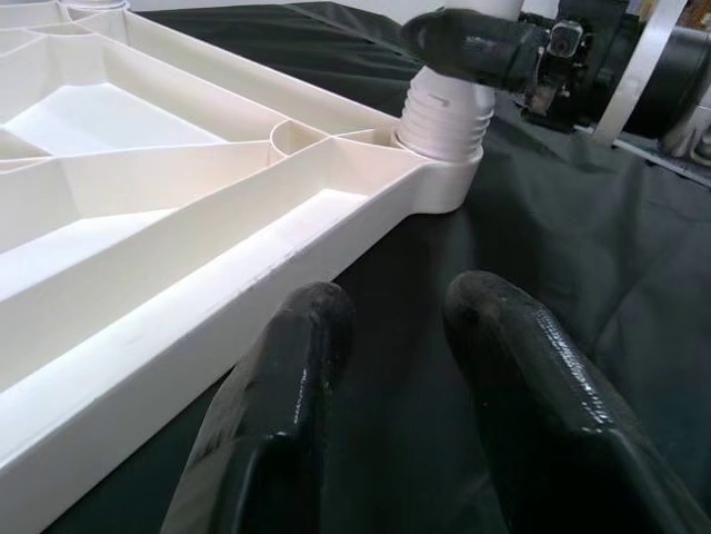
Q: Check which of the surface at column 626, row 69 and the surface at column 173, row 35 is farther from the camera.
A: the surface at column 173, row 35
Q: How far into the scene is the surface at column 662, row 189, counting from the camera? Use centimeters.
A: 36.6 cm
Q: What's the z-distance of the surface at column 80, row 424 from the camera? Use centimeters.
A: 12.1 cm
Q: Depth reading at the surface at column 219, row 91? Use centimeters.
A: 28.4 cm
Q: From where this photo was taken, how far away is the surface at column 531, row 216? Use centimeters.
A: 30.5 cm
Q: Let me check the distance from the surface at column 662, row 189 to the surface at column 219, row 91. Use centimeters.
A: 34.7 cm
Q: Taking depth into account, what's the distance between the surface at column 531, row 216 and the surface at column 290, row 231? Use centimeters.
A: 17.0 cm
